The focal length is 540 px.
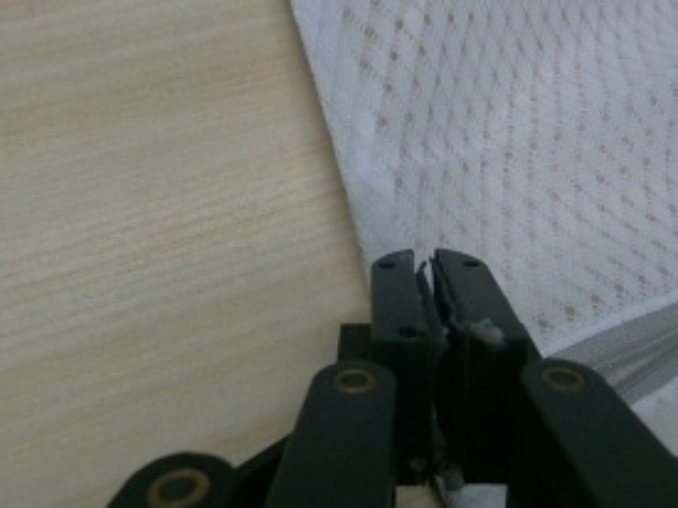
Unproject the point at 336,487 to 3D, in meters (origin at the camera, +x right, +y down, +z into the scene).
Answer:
(0.000, 0.023, 0.053)

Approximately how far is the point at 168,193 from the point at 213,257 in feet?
0.062

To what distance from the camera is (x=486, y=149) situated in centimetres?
12.6

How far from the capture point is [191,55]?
13.8cm

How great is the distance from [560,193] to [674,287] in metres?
0.038

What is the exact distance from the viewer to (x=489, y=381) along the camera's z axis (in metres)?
0.073

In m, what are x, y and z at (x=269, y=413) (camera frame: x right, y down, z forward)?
(-0.016, 0.038, 0.128)

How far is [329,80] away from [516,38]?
0.171ft

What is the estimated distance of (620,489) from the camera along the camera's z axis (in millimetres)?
49

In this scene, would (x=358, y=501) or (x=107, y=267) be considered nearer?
(x=358, y=501)

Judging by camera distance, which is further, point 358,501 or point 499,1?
point 499,1

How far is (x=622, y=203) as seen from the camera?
0.132 metres

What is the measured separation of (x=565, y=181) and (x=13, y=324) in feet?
0.431

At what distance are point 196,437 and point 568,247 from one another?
0.097 m

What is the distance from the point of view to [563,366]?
6.9 centimetres

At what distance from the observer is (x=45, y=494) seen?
0.117 m

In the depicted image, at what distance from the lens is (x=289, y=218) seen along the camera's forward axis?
0.138 m

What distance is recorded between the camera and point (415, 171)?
12.2 centimetres

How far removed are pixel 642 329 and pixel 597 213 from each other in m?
0.030

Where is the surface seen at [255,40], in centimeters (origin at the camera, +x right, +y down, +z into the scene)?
(-2.2, -5.6, 14.2)
